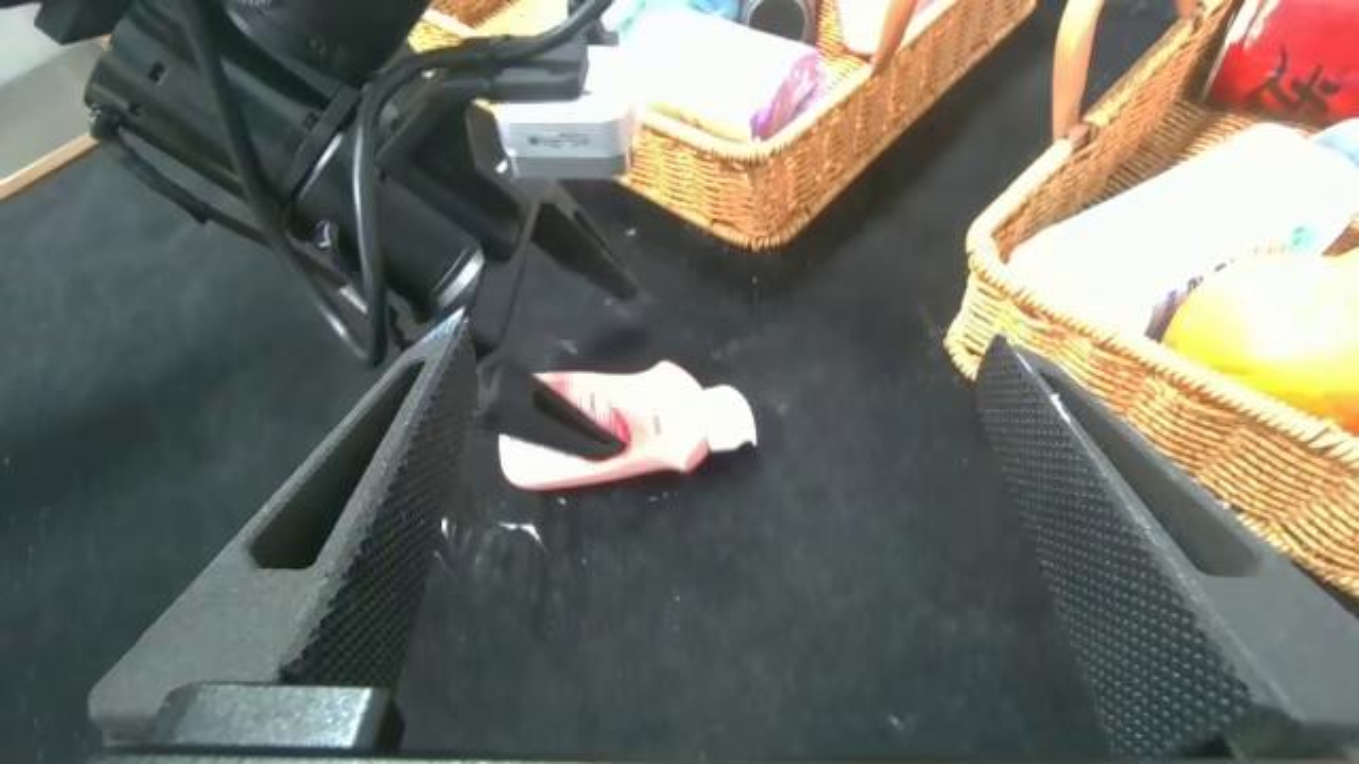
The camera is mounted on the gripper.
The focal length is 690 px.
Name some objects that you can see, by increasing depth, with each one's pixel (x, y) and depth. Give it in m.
orange fruit: [1285, 327]; 0.228 m
wicker basket: [1292, 476]; 0.234 m
white plastic bottle: [1126, 262]; 0.270 m
pink bottle: [665, 419]; 0.310 m
wicker basket: [761, 196]; 0.361 m

